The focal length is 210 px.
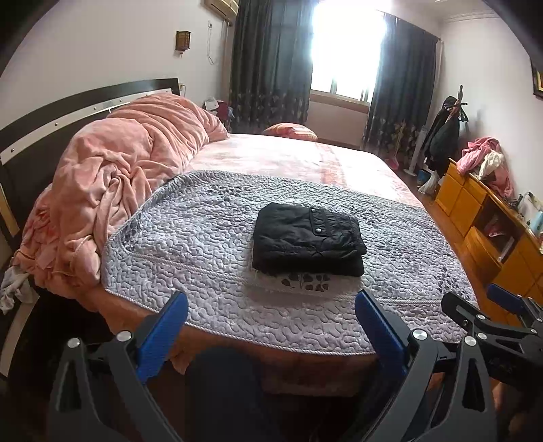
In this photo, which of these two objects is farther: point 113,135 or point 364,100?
point 364,100

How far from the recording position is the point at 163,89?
140.6cm

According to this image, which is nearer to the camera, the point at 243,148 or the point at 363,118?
the point at 243,148

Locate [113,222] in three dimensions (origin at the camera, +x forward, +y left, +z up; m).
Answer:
(0.538, 0.514, 0.029)

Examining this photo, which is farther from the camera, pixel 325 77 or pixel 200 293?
pixel 325 77

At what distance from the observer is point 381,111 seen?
261.1 centimetres

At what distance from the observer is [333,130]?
3.063 meters

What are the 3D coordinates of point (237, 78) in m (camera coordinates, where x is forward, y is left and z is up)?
(2.648, 0.539, 2.454)

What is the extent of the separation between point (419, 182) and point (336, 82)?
2.088 meters

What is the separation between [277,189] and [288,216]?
342 millimetres

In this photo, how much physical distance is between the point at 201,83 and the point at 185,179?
6.975 ft

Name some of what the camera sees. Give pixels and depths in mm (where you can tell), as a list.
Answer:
- rumpled pink blanket [111, 179]: 558 mm
- bed [271, 153]: 1338 mm
- grey quilted cover [190, 237]: 639 mm
- dark headboard [68, 108]
- black pants [307, 237]: 544 mm

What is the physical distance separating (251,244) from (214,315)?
0.256 metres

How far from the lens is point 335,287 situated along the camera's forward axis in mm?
537

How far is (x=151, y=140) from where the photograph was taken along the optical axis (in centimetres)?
76.7

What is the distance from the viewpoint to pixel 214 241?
0.641 meters

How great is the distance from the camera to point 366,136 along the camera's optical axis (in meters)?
2.958

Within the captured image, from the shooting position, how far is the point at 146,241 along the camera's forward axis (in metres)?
0.604
